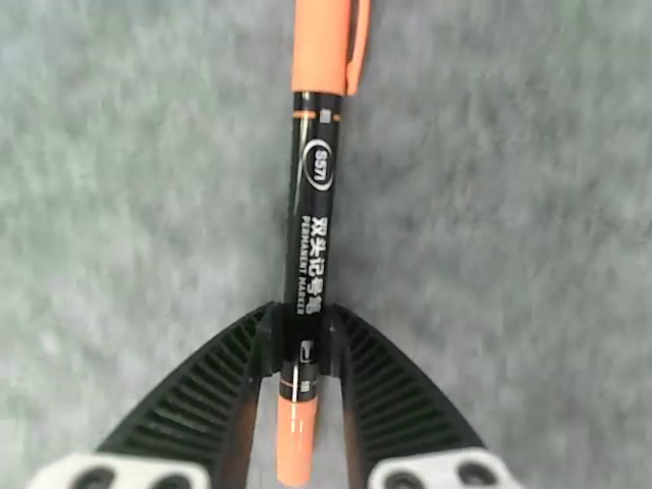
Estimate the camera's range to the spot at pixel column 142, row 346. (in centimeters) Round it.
about 13 centimeters
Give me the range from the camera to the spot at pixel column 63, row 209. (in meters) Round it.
about 0.12 meters
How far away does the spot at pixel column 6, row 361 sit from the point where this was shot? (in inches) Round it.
about 5 inches
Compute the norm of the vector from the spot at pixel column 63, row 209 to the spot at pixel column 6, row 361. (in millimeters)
about 47 millimeters
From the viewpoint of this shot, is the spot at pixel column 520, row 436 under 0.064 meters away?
nope
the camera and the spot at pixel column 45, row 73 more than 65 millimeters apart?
yep
